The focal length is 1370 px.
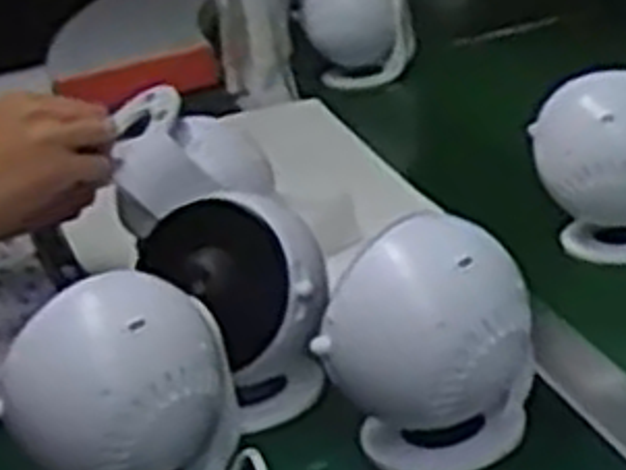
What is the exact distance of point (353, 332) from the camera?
67.9 centimetres

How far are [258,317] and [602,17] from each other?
961mm

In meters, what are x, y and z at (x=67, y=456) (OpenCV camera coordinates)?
(-0.117, 0.106, 0.684)

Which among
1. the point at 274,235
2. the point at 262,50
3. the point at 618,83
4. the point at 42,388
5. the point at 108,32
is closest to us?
the point at 42,388

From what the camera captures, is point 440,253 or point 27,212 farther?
point 27,212

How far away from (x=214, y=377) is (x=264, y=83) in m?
0.713

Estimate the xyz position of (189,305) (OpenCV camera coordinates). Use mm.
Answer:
(-62, 35, 708)

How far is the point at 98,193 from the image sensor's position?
974mm

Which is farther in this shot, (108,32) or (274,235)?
(108,32)

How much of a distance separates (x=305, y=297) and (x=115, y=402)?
133 millimetres

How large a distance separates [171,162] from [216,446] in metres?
0.250

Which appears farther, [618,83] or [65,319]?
[618,83]

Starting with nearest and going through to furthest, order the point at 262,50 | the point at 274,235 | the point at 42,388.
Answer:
the point at 42,388, the point at 274,235, the point at 262,50

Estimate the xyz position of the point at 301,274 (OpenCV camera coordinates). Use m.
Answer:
(-0.006, 0.021, 0.752)

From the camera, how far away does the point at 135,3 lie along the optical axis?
6.105ft

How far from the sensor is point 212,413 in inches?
27.91

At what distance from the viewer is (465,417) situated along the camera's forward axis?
698 millimetres

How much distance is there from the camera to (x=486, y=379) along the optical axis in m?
0.678

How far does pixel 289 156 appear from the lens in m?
1.332

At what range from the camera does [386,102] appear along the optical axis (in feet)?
4.771

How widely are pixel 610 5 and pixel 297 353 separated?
0.938 m

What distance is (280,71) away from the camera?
1.370 meters

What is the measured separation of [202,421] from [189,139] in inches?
11.65
